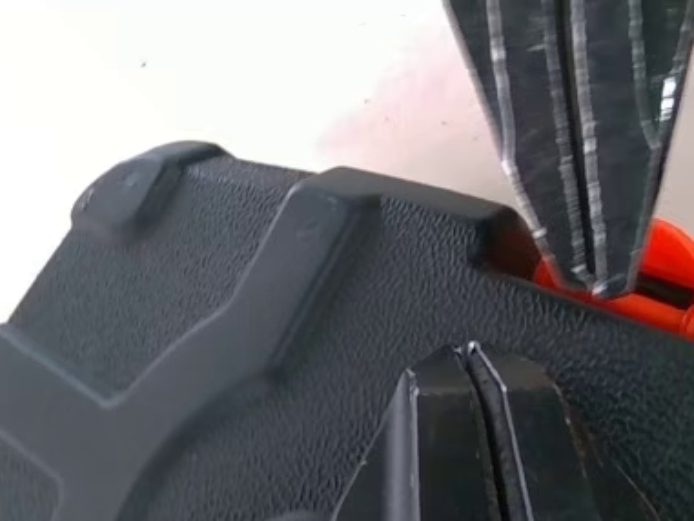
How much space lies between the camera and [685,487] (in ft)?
0.270

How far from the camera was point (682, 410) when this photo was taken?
0.087 meters

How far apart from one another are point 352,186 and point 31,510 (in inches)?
2.97

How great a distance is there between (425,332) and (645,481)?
37 mm

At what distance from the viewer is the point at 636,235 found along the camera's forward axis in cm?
7.9

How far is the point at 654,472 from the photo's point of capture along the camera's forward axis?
0.278 feet

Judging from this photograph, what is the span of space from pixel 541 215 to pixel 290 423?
49 mm

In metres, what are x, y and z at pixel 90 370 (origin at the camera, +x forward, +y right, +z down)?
(0.129, -0.045, 0.020)

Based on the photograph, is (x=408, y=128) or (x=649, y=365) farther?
(x=408, y=128)

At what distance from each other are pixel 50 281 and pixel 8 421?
0.033m

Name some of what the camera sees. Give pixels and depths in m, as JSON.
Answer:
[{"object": "small orange latch", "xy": [654, 275], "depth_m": 0.107}]

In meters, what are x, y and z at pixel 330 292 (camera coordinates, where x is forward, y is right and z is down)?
(0.115, -0.002, 0.005)

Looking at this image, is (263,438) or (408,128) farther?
(408,128)

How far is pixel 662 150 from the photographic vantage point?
3.13 inches

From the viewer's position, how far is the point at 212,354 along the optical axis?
0.386 ft

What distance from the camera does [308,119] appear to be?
0.753 ft

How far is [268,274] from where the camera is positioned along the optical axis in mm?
121
